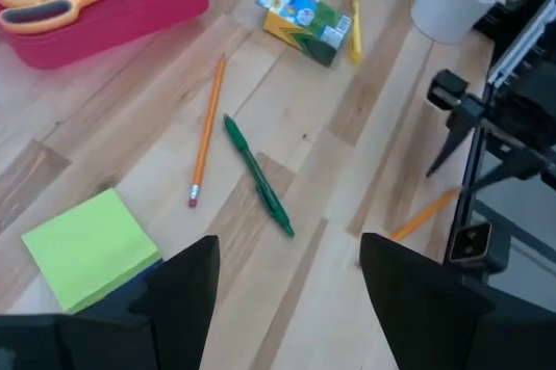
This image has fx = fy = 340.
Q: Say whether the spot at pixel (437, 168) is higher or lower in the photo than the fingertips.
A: higher
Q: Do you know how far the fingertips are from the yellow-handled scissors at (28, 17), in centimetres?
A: 37.5 centimetres
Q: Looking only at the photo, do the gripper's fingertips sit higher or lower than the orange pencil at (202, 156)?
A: lower
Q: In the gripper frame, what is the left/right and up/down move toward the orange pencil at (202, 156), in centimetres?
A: left by 6.5 centimetres / down by 2.6 centimetres
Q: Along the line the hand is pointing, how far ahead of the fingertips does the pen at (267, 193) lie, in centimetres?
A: 21.6 centimetres
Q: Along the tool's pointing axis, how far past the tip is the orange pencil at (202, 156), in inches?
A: 9.0 inches
